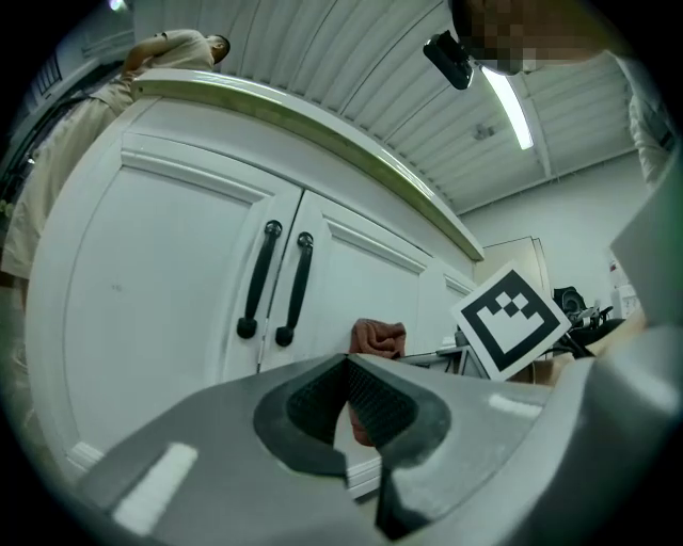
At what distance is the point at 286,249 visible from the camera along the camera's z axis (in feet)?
0.562

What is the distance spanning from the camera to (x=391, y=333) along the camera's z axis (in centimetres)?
19.1

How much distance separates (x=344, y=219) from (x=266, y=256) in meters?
0.124

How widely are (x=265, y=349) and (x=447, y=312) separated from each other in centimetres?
37.4

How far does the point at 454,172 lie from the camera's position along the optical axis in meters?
2.047

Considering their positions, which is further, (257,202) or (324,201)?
(324,201)

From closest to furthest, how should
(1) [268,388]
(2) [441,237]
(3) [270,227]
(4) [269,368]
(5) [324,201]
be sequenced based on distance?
(1) [268,388] < (4) [269,368] < (3) [270,227] < (5) [324,201] < (2) [441,237]

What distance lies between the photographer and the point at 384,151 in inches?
9.90

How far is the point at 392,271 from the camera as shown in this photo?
0.257 meters

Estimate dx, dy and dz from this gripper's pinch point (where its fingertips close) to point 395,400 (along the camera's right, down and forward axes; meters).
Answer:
(0.016, 0.006, -0.049)

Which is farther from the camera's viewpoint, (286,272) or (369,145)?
(369,145)

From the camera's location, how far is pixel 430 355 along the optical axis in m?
0.121

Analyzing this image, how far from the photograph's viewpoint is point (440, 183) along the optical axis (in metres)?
2.357

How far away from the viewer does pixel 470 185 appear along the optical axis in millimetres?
2153

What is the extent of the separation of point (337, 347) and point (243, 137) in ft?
0.990

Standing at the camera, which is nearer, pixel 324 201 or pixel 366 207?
pixel 324 201

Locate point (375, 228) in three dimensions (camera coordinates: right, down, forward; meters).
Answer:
(0.051, -0.071, 0.245)

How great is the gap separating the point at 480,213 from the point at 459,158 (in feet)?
3.882

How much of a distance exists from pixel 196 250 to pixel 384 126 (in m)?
2.582

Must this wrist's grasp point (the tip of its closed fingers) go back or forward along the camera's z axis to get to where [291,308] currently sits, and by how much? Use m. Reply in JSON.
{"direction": "forward", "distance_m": 0.031}

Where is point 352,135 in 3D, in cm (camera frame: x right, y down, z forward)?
(1.6, -22.4, 21.4)

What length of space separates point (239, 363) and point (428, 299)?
0.319 meters

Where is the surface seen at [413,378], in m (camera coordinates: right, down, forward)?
(0.036, 0.054, 0.070)

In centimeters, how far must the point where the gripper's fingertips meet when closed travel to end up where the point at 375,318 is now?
11.8

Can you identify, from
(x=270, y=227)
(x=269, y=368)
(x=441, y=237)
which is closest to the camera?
(x=269, y=368)

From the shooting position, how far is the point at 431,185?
94.11 inches

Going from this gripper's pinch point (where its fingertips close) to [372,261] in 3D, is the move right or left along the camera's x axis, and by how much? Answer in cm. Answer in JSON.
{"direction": "right", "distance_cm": 3.7}
